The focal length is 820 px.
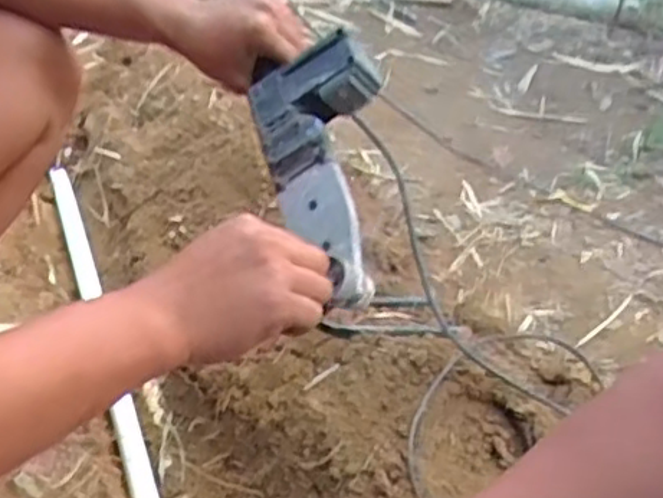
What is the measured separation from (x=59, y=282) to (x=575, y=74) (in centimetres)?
116.2

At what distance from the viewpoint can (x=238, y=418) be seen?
100.2 cm

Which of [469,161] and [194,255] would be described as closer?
[194,255]

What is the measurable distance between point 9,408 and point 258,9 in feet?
1.500

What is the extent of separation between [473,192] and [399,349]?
1.671ft

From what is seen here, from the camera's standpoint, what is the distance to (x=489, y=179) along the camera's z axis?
145.4 centimetres

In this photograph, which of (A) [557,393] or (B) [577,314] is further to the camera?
(B) [577,314]

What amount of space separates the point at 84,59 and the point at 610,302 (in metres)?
1.268

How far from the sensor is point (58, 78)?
858 millimetres

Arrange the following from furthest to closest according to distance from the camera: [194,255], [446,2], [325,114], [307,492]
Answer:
1. [446,2]
2. [307,492]
3. [325,114]
4. [194,255]

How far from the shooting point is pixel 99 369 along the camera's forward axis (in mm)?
450

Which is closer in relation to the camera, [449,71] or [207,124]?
[207,124]

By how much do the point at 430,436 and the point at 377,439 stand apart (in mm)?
59

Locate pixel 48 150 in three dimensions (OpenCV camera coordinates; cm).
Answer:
(-30.3, -10.5, 87.1)

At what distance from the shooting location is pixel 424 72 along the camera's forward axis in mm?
1814

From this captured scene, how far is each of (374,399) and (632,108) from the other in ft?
3.309

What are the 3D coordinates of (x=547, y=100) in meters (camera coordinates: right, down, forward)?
(0.437, -0.302, 1.701)

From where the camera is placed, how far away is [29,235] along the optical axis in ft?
4.425

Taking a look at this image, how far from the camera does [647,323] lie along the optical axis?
45.23 inches

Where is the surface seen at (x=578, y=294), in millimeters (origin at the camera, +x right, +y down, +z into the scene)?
(359, 66, 1210)

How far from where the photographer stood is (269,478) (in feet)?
3.092

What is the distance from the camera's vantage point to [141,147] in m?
1.459

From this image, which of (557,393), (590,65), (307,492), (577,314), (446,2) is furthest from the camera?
(446,2)
